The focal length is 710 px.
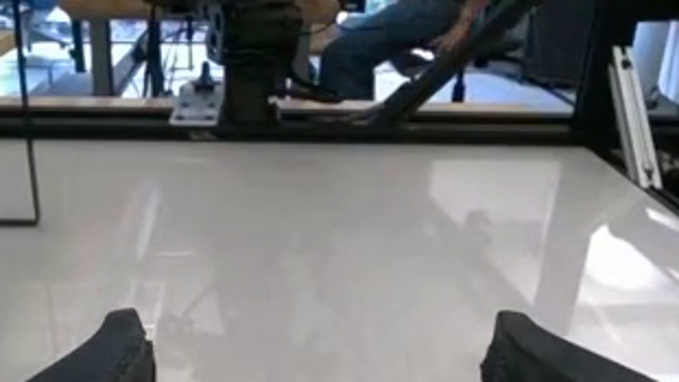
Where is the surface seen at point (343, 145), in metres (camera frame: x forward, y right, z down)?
(0.727, 0.002, -0.046)

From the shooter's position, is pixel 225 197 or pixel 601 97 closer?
pixel 225 197

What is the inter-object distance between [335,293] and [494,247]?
13.8 centimetres

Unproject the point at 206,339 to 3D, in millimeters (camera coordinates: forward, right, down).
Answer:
(405, -78, 87)

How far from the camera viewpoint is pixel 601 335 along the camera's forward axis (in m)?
0.439

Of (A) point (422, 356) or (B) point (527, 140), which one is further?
(B) point (527, 140)

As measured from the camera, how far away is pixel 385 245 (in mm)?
527

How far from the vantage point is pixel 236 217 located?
55.6 cm

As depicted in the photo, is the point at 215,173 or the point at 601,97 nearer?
the point at 215,173

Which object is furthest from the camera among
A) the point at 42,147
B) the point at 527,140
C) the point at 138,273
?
the point at 527,140

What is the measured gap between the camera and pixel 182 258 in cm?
49.1

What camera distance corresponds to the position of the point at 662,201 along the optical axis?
0.628 metres

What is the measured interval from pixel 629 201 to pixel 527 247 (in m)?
0.140

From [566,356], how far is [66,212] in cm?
51.9

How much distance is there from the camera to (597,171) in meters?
0.691

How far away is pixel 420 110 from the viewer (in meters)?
0.798

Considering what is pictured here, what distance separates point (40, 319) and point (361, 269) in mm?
215

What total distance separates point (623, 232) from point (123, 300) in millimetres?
378

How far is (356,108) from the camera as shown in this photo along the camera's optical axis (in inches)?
31.30

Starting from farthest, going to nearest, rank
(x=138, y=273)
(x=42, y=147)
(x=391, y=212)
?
(x=42, y=147) > (x=391, y=212) > (x=138, y=273)

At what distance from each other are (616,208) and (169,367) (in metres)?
0.404

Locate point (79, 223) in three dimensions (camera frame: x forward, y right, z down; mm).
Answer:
(532, -203, 25)

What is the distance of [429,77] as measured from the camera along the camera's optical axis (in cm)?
77.6
